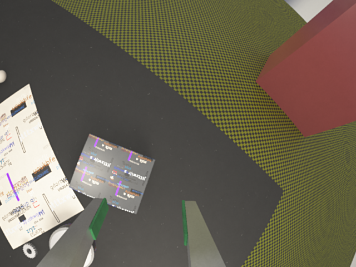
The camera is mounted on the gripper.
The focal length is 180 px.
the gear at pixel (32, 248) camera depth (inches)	8.3
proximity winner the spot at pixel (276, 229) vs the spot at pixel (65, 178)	spot at pixel (65, 178)
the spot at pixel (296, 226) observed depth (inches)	52.6
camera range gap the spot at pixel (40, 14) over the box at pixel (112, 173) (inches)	2.6
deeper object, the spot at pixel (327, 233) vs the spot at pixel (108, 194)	spot at pixel (327, 233)
